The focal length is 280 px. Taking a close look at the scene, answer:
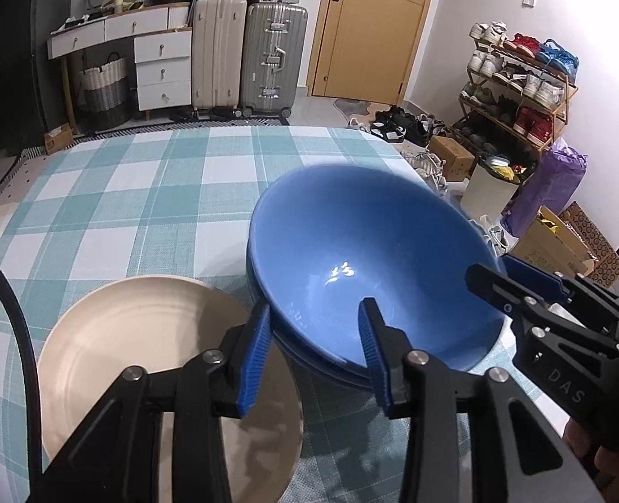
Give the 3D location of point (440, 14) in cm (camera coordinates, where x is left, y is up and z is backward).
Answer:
(-130.0, 233.0, -174.0)

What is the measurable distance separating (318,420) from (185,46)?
1.926 metres

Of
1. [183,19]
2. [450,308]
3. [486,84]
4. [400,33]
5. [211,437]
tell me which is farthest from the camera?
[400,33]

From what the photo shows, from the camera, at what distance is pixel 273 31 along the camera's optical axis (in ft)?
4.455

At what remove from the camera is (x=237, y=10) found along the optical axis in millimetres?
1150

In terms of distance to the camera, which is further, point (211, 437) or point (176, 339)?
point (176, 339)

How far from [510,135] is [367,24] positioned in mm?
1633

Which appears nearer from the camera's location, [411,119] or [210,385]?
[210,385]

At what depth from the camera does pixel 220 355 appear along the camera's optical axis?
79 millimetres

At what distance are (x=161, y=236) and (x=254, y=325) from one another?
0.282 metres

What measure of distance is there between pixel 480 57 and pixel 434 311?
6.737 feet

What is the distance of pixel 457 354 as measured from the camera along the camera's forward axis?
0.143m

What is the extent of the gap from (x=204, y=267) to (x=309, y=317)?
0.567 ft

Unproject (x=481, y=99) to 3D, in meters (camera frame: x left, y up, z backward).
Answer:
(-1.218, 1.056, -1.449)

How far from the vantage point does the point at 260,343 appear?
3.67 inches

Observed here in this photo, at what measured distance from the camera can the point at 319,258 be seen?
21.0 cm

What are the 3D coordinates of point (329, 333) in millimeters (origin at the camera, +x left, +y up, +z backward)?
(-13, -54, -178)

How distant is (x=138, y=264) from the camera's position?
282 mm

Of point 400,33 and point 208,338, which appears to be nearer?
point 208,338

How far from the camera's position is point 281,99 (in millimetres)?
1790

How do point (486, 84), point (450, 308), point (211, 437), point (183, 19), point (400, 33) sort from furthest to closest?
1. point (400, 33)
2. point (486, 84)
3. point (183, 19)
4. point (450, 308)
5. point (211, 437)

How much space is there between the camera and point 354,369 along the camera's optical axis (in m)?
0.110

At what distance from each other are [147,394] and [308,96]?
2.820 m
